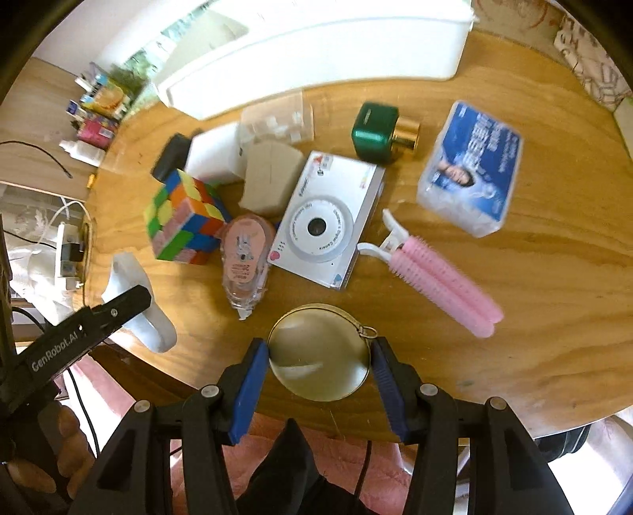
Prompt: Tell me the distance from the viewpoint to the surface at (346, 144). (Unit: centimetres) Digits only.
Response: 17.6

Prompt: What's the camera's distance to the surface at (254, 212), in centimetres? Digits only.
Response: 17.7

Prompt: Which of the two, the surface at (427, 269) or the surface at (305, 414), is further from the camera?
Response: surface at (305, 414)

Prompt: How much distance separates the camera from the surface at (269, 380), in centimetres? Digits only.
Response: 18.6

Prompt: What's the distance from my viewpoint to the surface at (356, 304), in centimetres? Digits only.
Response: 16.9

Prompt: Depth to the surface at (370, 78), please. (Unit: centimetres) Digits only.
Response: 16.5

